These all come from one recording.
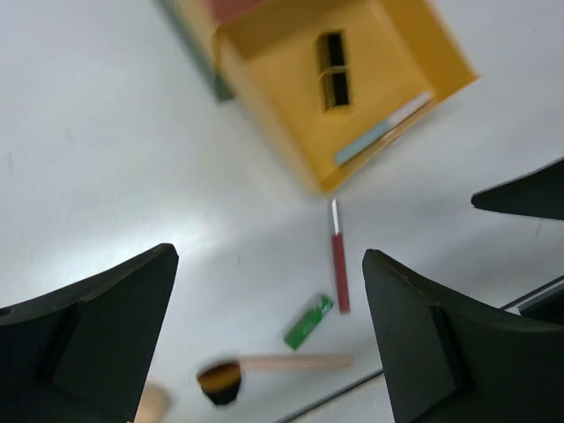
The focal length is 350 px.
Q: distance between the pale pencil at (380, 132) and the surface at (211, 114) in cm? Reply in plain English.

roughly 19.0 cm

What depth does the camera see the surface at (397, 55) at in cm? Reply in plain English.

35.9 cm from the camera.

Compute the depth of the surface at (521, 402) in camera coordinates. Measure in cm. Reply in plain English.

It's 5.5 cm away.

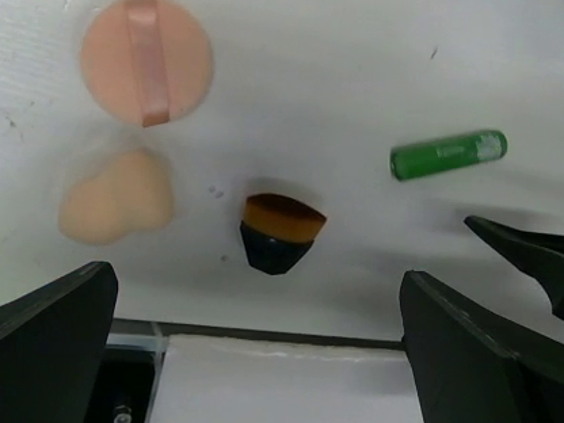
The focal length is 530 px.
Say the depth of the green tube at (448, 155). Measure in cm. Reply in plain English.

30.2 cm or so.

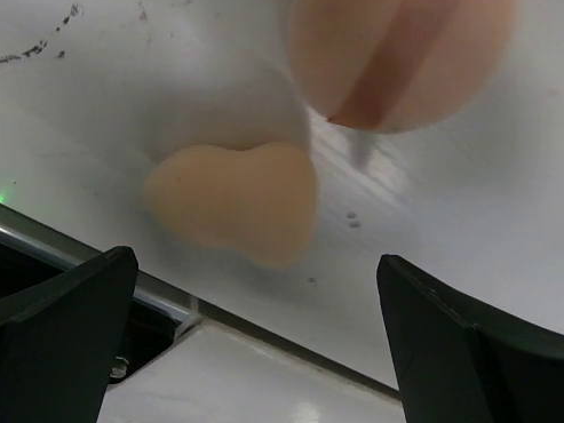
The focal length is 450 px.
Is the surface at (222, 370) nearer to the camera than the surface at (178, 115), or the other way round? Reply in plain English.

The nearer one is the surface at (178, 115).

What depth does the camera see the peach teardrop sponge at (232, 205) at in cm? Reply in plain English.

Around 13.1 cm.

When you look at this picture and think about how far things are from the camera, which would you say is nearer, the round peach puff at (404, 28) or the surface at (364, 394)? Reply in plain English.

The round peach puff at (404, 28).

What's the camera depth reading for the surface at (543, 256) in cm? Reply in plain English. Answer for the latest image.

I'd say 19.3 cm.

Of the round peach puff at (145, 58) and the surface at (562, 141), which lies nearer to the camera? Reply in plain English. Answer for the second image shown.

The round peach puff at (145, 58).

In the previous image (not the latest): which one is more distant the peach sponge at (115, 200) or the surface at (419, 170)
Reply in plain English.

I think the surface at (419, 170).

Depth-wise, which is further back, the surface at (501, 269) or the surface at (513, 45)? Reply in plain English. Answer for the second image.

the surface at (501, 269)

